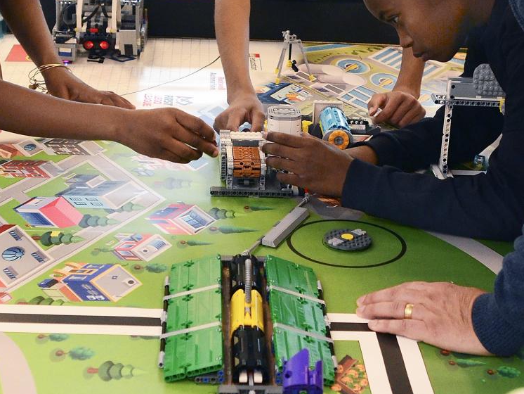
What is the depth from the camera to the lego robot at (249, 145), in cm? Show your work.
Edges: (274, 105), (274, 198)
Actual size parallel to the image plane: about 14.6 cm
Apparent size = 198 - 105 = 93 px
Focal length: about 990 px
Distance = focal length * actual size / apparent size = 990 * 14.6 / 93 = 155.4 cm
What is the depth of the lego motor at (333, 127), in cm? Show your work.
Edges: (329, 105), (342, 149)
Actual size parallel to the image plane: about 8.0 cm
Apparent size = sqrt((342 - 329)^2 + (149 - 105)^2) = 46 px
Distance = focal length * actual size / apparent size = 990 * 8.0 / 46 = 172.2 cm
